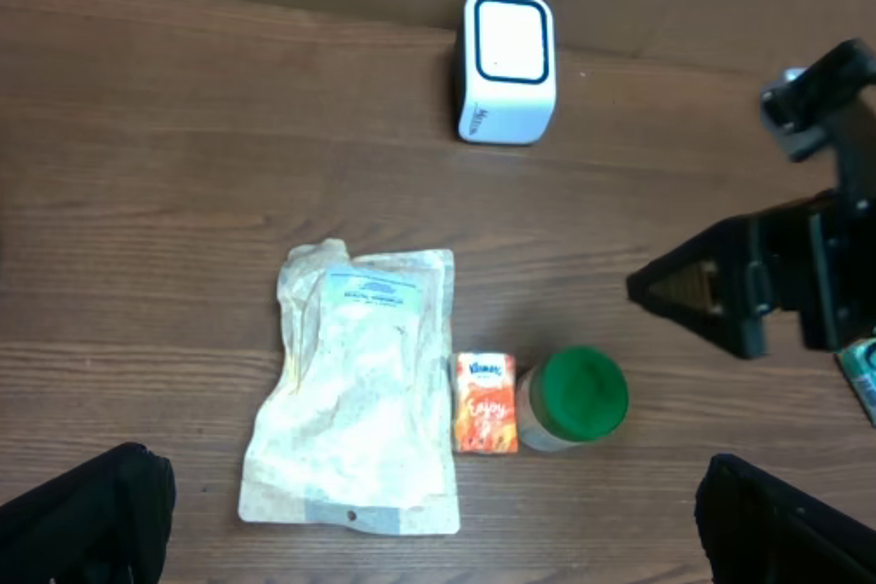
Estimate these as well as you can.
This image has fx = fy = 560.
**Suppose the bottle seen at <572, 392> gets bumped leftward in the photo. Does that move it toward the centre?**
Yes.

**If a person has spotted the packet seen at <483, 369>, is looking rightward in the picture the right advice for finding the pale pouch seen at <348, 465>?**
No.

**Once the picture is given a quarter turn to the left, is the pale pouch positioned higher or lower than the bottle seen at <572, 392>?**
Lower.

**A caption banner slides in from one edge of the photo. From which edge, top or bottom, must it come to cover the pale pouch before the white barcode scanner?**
Bottom.

